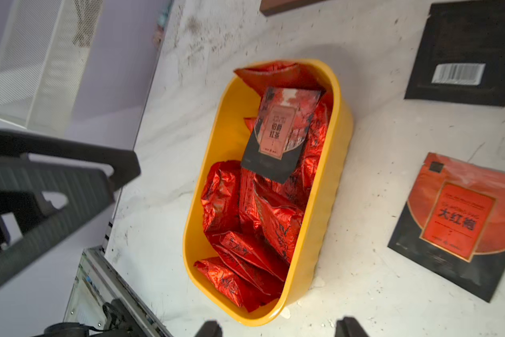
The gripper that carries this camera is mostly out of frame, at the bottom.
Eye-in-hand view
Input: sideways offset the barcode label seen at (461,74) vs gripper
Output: 15.8 cm right.
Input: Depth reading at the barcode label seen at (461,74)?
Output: 23.3 cm.
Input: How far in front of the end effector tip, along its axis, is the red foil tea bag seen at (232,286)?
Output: 13.5 cm.
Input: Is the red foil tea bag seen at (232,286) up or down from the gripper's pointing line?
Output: Down.
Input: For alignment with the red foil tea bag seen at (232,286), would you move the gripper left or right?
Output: Left.
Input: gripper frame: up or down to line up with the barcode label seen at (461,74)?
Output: Up.
